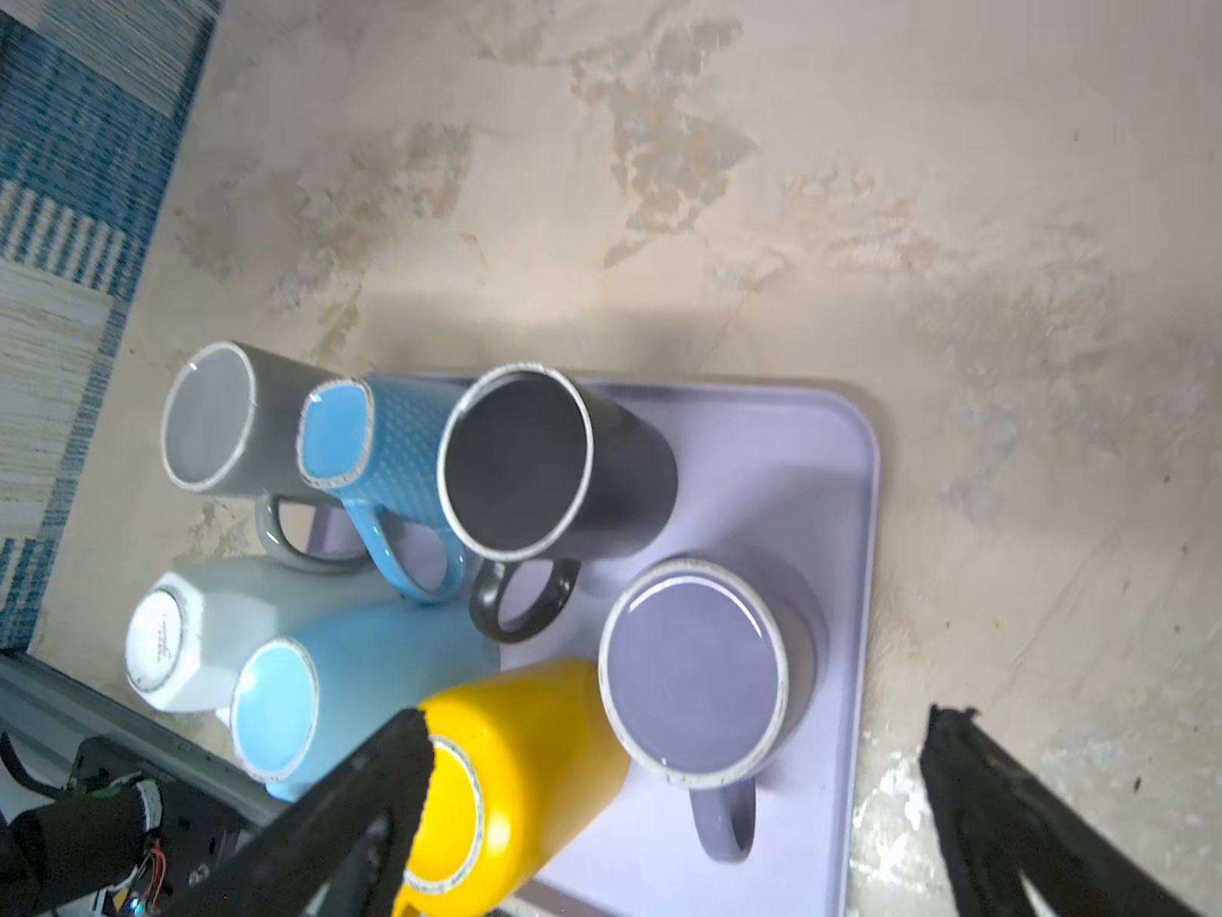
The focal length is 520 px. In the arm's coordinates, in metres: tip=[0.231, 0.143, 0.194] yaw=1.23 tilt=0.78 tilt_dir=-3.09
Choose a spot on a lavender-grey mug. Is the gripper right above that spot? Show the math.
Lavender-grey mug: pixel (705, 670)
Going straight down, the gripper lands at: (768, 668)
Error right in the picture ~ -0.023 m
Error up in the picture ~ -0.001 m
Picture right, in the arm's axes = (cos(yaw), sin(yaw)) = (cos(1.23), sin(1.23)) = (0.334, 0.942)
Picture up, in the arm's axes = (-sin(yaw), cos(yaw)) = (-0.942, 0.334)
Move = error right * picture right + error up * picture up = -0.023 * (0.334, 0.942) + (-0.001) * (-0.942, 0.334) = (-0.007, -0.022) m
Target = tip + move = (0.231, 0.143) + (-0.007, -0.022) = (0.224, 0.121) m
Length of the move = sqrt((-0.007)**2 + (-0.022)**2) = 0.023 m
Lined up (within 0.02 m)? 0.023 >= 0.02, so no
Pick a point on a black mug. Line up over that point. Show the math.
Black mug: pixel (557, 472)
Going straight down, the gripper lands at: (768, 668)
Error right in the picture ~ -0.081 m
Error up in the picture ~ 0.070 m
Picture right, in the arm's axes = (cos(yaw), sin(yaw)) = (cos(1.23), sin(1.23)) = (0.334, 0.942)
Picture up, in the arm's axes = (-sin(yaw), cos(yaw)) = (-0.942, 0.334)
Move = error right * picture right + error up * picture up = -0.081 * (0.334, 0.942) + 0.070 * (-0.942, 0.334) = (-0.093, -0.053) m
Target = tip + move = (0.231, 0.143) + (-0.093, -0.053) = (0.138, 0.090) m
Length of the move = sqrt((-0.093)**2 + (-0.053)**2) = 0.107 m
Lined up to begin with (within 0.02 m)? 0.107 >= 0.02, so no
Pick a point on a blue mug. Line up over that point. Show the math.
Blue mug: pixel (374, 422)
Going straight down, the gripper lands at: (768, 668)
Error right in the picture ~ -0.175 m
Error up in the picture ~ 0.097 m
Picture right, in the arm's axes = (cos(yaw), sin(yaw)) = (cos(1.23), sin(1.23)) = (0.334, 0.942)
Picture up, in the arm's axes = (-sin(yaw), cos(yaw)) = (-0.942, 0.334)
Move = error right * picture right + error up * picture up = -0.175 * (0.334, 0.942) + 0.097 * (-0.942, 0.334) = (-0.150, -0.132) m
Target = tip + move = (0.231, 0.143) + (-0.150, -0.132) = (0.081, 0.011) m
Length of the move = sqrt((-0.150)**2 + (-0.132)**2) = 0.200 m
Lined up to begin with (within 0.02 m)? 0.200 >= 0.02, so no
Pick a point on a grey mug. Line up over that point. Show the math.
Grey mug: pixel (237, 396)
Going straight down, the gripper lands at: (768, 668)
Error right in the picture ~ -0.262 m
Error up in the picture ~ 0.117 m
Picture right, in the arm's axes = (cos(yaw), sin(yaw)) = (cos(1.23), sin(1.23)) = (0.334, 0.942)
Picture up, in the arm's axes = (-sin(yaw), cos(yaw)) = (-0.942, 0.334)
Move = error right * picture right + error up * picture up = -0.262 * (0.334, 0.942) + 0.117 * (-0.942, 0.334) = (-0.198, -0.208) m
Target = tip + move = (0.231, 0.143) + (-0.198, -0.208) = (0.033, -0.065) m
Length of the move = sqrt((-0.198)**2 + (-0.208)**2) = 0.287 m
Lined up to begin with (within 0.02 m)? 0.287 >= 0.02, so no
